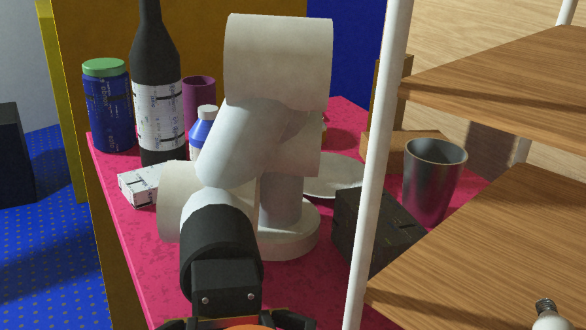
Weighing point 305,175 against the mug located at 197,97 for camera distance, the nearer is point 305,175.
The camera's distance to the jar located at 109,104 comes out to 765mm.
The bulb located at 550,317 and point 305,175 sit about 315mm from each other.
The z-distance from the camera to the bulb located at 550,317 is 274mm.
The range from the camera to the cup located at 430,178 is 612mm.
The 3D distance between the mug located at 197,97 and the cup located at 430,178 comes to 472mm.
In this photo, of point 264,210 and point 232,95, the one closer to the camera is point 232,95.
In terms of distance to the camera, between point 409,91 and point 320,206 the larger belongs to point 320,206.
